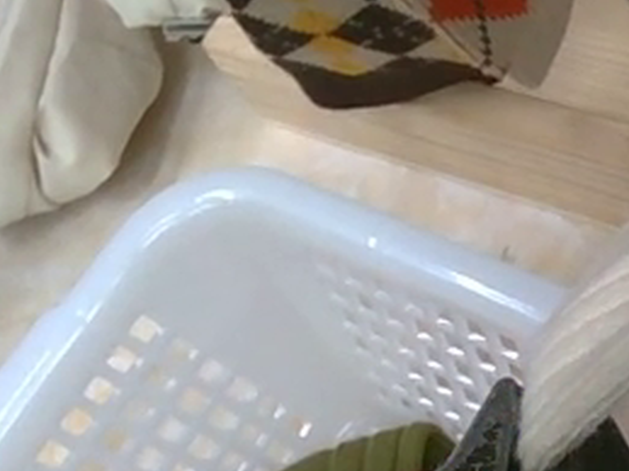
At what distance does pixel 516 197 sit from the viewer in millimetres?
388

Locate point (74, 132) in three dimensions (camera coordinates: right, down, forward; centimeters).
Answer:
(-8.9, -4.0, 44.6)

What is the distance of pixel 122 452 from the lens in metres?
0.323

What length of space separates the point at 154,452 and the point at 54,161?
16.1 cm

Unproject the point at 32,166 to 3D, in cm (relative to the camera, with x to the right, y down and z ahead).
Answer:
(-10.6, -2.7, 45.4)

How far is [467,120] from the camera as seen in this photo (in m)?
0.355

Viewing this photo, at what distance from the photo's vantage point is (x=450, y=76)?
1.089 ft

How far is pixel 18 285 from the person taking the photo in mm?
476

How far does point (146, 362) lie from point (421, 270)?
9.3 centimetres

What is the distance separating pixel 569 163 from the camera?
13.38 inches

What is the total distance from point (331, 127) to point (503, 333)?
0.183 m

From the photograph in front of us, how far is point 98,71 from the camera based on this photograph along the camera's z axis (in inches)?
17.89

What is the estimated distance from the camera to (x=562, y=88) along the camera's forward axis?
39.8cm

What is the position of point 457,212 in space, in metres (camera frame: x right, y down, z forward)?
(0.055, -0.009, 0.398)

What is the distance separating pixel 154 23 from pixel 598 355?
356 millimetres

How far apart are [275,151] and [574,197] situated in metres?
0.140

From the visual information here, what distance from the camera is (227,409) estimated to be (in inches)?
13.41
